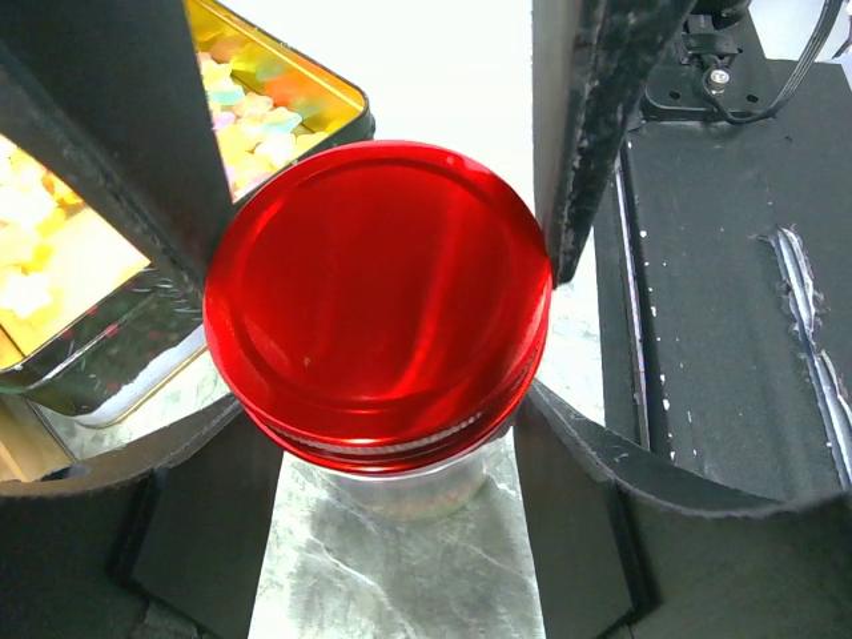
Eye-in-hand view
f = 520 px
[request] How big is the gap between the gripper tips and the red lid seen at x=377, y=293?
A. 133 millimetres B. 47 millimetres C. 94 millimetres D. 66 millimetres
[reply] D
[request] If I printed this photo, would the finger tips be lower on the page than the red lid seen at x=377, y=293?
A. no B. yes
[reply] B
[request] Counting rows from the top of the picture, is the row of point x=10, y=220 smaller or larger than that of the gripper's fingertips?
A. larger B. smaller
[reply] B
